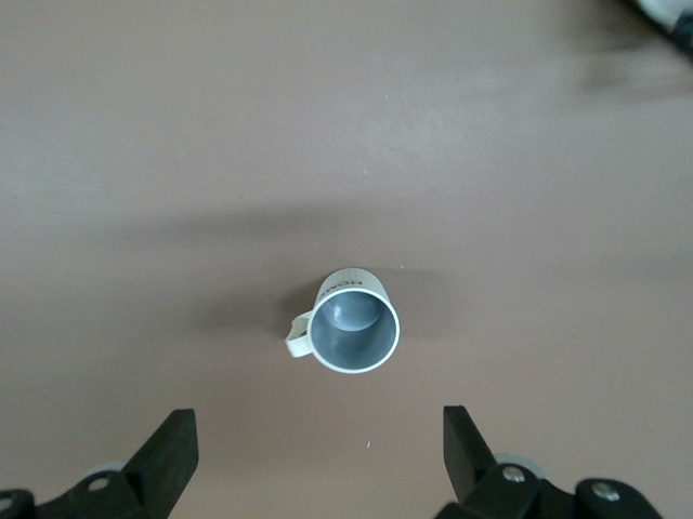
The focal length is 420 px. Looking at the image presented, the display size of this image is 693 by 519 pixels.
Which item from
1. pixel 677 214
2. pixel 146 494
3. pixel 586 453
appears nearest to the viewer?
pixel 146 494

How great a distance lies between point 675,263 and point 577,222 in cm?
12.2

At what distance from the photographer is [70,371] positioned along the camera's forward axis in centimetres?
48.8

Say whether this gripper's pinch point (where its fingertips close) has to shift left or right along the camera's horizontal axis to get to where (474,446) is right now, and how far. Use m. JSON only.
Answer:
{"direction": "right", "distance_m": 0.047}

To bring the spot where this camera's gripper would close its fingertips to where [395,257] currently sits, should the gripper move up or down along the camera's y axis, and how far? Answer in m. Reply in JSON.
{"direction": "up", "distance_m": 0.063}

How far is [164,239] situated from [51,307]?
158 millimetres

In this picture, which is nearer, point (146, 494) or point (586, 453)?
point (146, 494)

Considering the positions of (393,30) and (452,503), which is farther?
(393,30)

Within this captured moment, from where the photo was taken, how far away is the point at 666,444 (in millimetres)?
508

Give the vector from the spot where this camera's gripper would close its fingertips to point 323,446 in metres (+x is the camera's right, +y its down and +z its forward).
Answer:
(-0.021, 0.167, 0.347)

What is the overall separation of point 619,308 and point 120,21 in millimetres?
603

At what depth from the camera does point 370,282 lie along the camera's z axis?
1.344ft

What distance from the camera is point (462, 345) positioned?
480 millimetres

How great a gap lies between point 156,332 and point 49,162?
0.693ft

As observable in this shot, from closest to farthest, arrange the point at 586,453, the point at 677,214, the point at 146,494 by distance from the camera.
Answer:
the point at 146,494, the point at 677,214, the point at 586,453

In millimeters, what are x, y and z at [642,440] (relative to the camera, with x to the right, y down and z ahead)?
(358, 220, 507)

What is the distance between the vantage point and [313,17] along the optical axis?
40.1 cm

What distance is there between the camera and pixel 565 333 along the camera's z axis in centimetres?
47.6

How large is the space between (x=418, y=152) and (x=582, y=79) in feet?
0.577

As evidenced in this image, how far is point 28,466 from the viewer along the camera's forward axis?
517 millimetres

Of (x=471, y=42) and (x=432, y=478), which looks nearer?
(x=471, y=42)

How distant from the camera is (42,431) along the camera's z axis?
0.506m

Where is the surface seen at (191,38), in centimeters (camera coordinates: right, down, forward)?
(-15.4, -21.8, 40.6)

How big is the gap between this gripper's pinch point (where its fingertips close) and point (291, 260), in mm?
304

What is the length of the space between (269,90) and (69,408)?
17.32 inches

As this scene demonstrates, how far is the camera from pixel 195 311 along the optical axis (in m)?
0.471

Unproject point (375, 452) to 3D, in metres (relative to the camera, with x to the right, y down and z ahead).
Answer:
(0.032, 0.235, 0.513)
